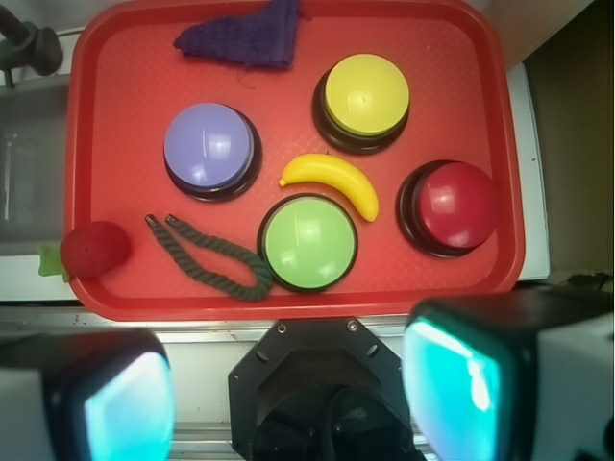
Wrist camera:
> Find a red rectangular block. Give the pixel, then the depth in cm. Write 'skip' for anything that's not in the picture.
skip
